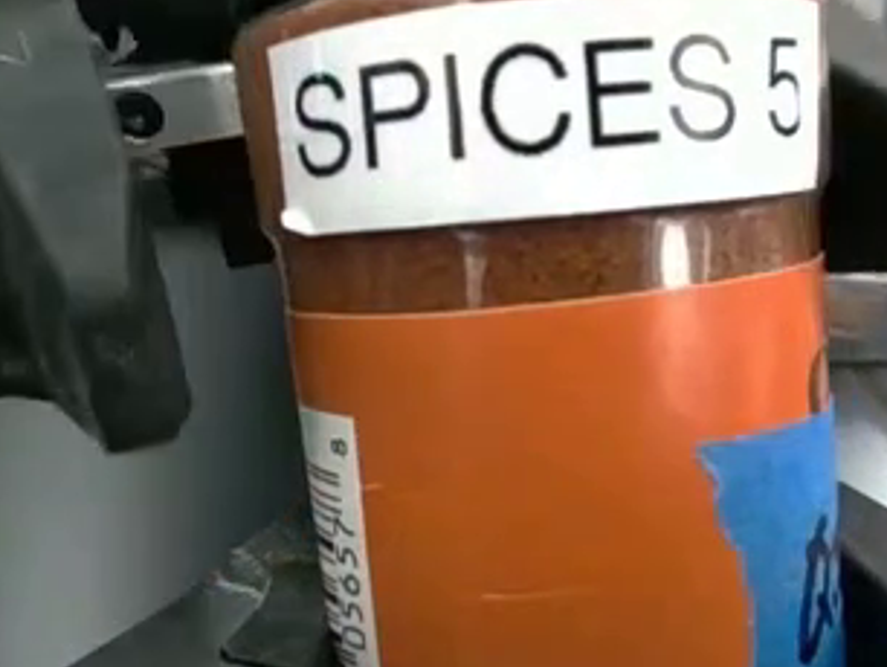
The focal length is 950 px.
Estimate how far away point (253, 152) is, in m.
0.066
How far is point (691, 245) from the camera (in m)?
0.057
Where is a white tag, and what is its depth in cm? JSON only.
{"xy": [566, 102], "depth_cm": 5.4}
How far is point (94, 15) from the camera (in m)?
0.123
